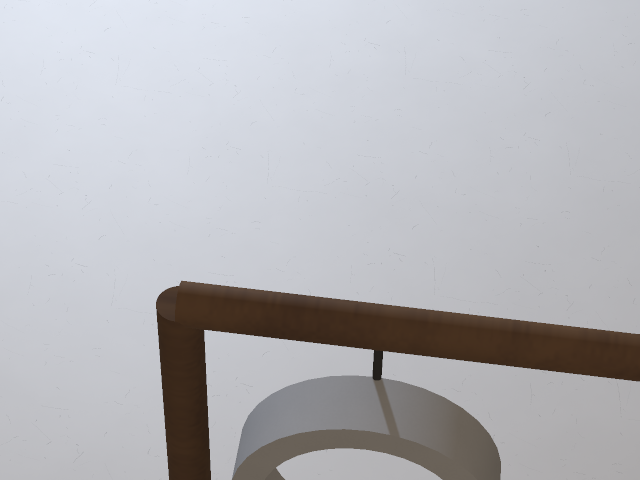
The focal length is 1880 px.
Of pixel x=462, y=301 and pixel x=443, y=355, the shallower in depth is pixel x=443, y=355.
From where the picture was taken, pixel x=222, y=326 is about 64cm away.
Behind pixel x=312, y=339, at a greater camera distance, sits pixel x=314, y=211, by 68cm.
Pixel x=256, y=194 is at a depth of 133cm.
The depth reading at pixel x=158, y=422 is 120cm.
